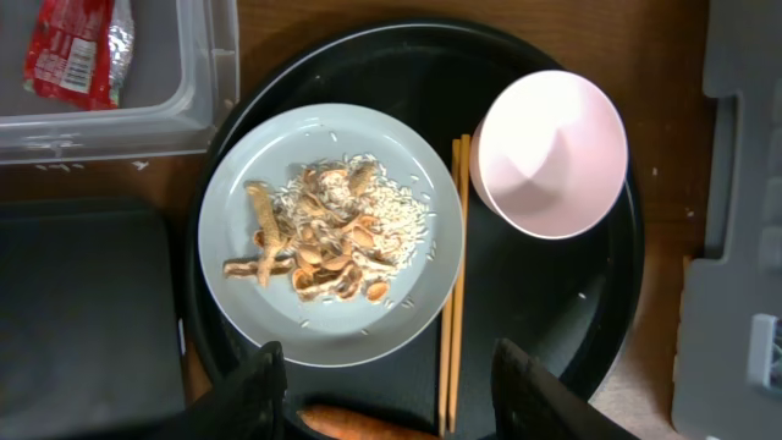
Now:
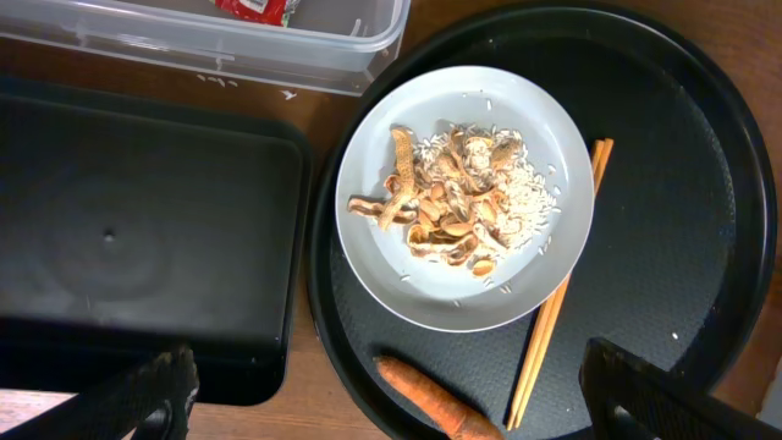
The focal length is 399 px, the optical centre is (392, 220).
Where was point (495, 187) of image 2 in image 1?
[361, 213]
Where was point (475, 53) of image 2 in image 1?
[306, 92]
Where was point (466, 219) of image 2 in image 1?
[340, 252]
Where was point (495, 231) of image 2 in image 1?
[376, 253]
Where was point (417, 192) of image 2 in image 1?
[285, 240]
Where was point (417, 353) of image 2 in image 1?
[339, 391]
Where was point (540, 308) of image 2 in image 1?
[443, 310]
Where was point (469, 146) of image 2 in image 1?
[324, 181]
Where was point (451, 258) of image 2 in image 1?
[339, 292]
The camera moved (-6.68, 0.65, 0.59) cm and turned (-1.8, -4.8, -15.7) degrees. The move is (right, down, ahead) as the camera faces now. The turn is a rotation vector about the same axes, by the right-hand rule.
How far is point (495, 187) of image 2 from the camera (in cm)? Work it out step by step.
Match in image 1: (361, 213)
Lens distortion: small
With the camera's turn undone = (361, 213) rotated by (1.8, 4.8, 15.7) degrees = (399, 197)
Shift in x = 399 − 495 = -96 px
Pixels from centre = 399 − 392 = 7 px
Depth = (focal length × move right − pixels from centre × move ahead) ÷ shift = (399 × (-6.68) − 7 × 0.59) ÷ (-96) = (-2665.32 − 4.13) ÷ (-96) = -2669.45 ÷ (-96) = 27.8 cm
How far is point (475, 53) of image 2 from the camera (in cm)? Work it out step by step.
Match in image 1: (306, 92)
Lens distortion: small
With the camera's turn undone = (306, 92) rotated by (1.8, 4.8, 15.7) degrees = (379, 66)
Shift in x = 379 − 475 = -96 px
Pixels from centre = 379 − 392 = -13 px
Depth = (focal length × move right − pixels from centre × move ahead) ÷ shift = (399 × (-6.68) − (-13) × 0.59) ÷ (-96) = (-2665.32 − (-7.67)) ÷ (-96) = -2657.65 ÷ (-96) = 27.7 cm
